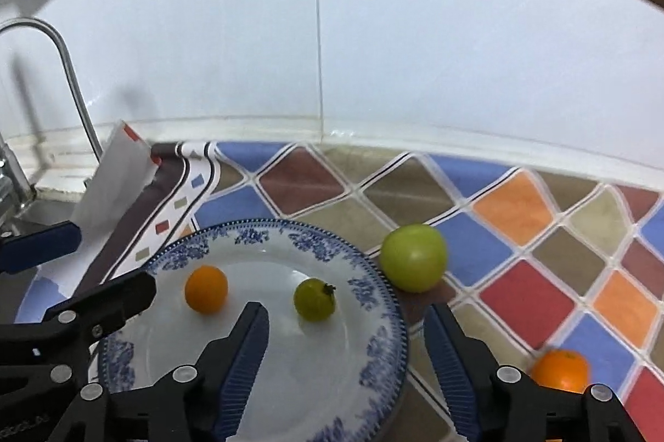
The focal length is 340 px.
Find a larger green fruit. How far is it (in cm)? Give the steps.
Pixel: (412, 259)
Opposite edges: (404, 290), (422, 224)
Span in pixels = sqrt((422 - 404)^2 + (290 - 224)^2) = 68 px
Real span ≈ 4.8 cm
Distance = focal length * real span / span in pixels = 340 * 4.8 / 68 = 24.0 cm
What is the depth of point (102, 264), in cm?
26.2
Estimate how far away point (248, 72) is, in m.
0.303
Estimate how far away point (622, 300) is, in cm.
22.3
